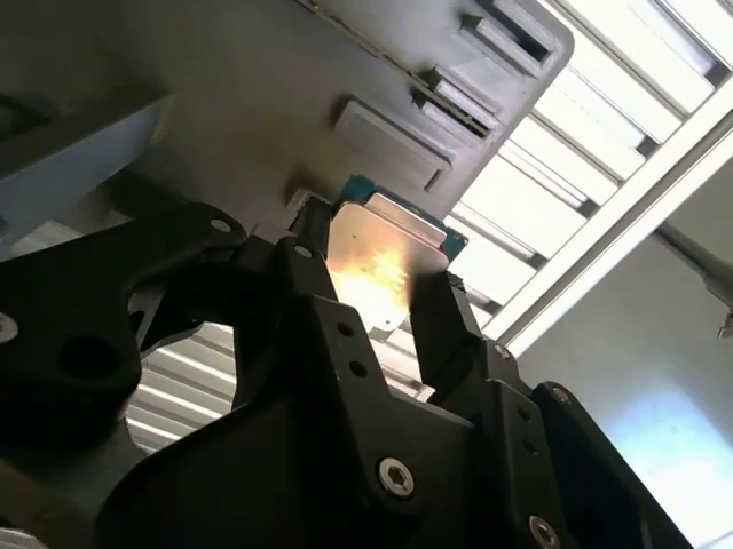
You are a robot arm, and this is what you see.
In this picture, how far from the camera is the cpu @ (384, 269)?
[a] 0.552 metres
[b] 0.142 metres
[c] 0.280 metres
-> b
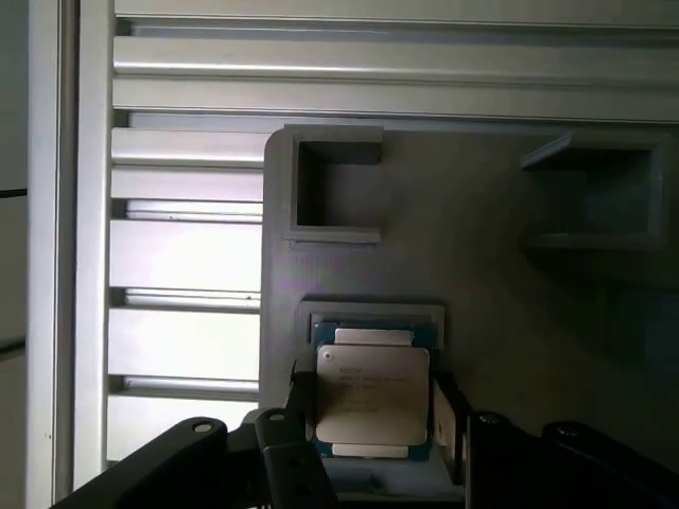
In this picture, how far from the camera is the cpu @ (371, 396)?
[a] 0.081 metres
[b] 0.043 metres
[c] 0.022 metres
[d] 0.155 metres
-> d
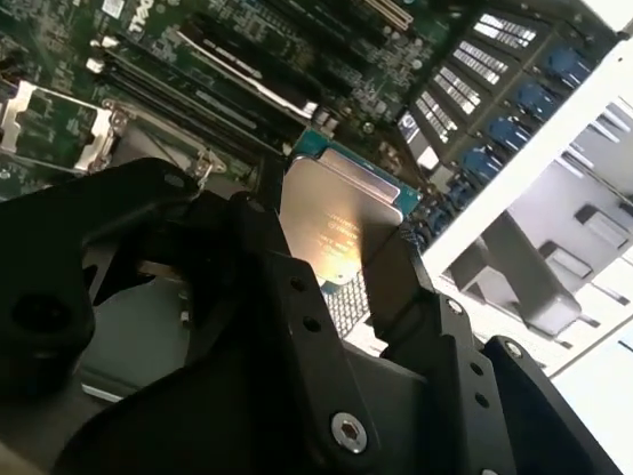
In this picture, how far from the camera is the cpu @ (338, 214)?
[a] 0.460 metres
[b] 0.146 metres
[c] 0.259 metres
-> b
